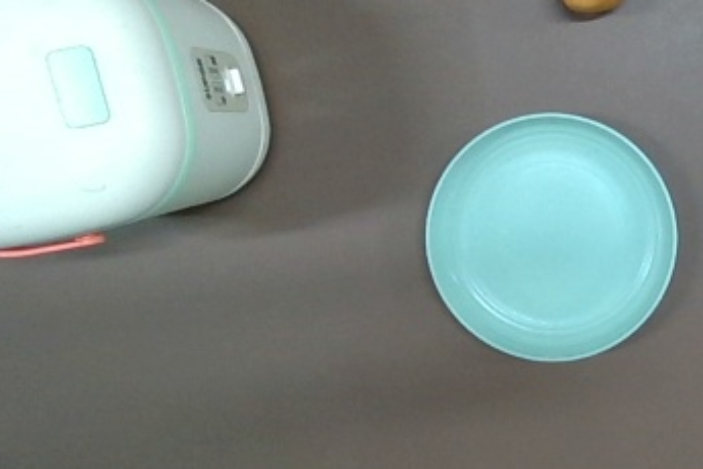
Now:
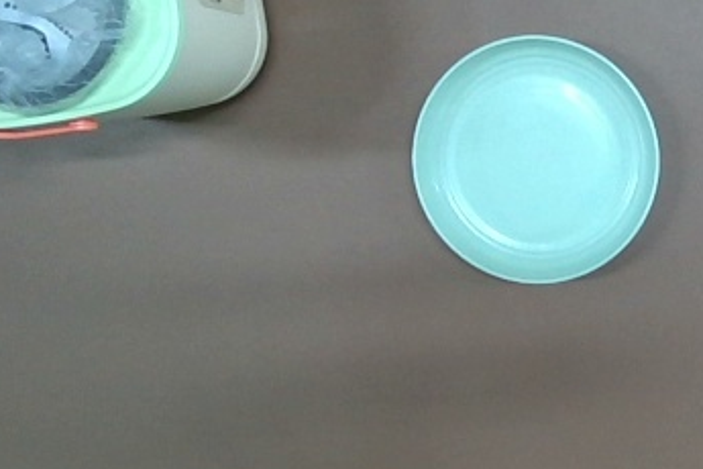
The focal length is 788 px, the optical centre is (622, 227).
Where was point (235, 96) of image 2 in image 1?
[239, 190]
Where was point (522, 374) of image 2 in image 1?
[547, 451]
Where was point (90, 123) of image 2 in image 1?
[97, 237]
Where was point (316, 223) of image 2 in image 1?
[328, 311]
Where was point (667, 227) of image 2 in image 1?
[686, 295]
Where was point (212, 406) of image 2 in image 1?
out of view
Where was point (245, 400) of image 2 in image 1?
out of view
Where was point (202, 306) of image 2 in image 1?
[213, 403]
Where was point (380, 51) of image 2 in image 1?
[386, 135]
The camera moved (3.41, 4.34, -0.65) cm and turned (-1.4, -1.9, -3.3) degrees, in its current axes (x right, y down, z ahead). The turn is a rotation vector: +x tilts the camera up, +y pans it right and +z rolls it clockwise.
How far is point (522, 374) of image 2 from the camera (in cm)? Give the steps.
Match in image 1: (547, 451)
Lens distortion: small
Without the rotation = (547, 451) rotated by (1.4, 1.9, 3.3) degrees = (562, 426)
Disparity in y = 426 - 374 = 52 px
Pixels from centre = 426 - 227 = 199 px
Depth = (focal length * move down - pixels from centre * move ahead) / disparity = (788 * 4.34 - 199 * (-0.65)) / 52 = (3419.92 - (-129.35)) / 52 = 3549.27 / 52 = 68.3 cm
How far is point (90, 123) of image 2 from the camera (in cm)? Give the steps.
Match in image 1: (97, 237)
Lens distortion: small
Without the rotation = (97, 237) rotated by (1.4, 1.9, 3.3) degrees = (135, 189)
Disparity in y = 189 - 123 = 66 px
Pixels from centre = 189 - 227 = -38 px
Depth = (focal length * move down - pixels from centre * move ahead) / disparity = (788 * 4.34 - (-38) * (-0.65)) / 66 = (3419.92 - 24.7) / 66 = 3395.22 / 66 = 51.4 cm
